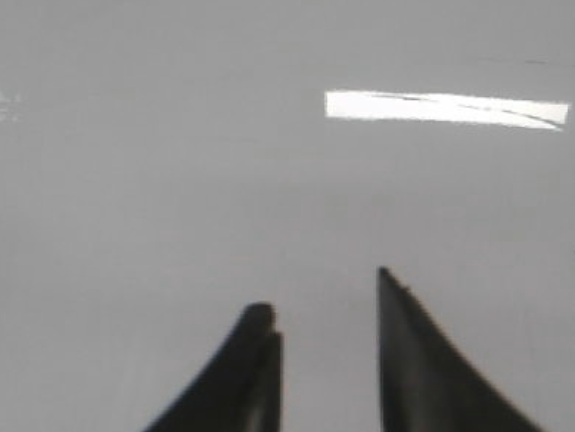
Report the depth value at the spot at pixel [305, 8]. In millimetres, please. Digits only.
385
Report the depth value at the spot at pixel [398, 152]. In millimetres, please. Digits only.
385
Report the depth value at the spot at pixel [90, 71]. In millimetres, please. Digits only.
407
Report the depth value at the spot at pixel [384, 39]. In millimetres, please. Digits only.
380
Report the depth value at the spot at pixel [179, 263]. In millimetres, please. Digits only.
410
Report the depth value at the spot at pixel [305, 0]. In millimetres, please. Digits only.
384
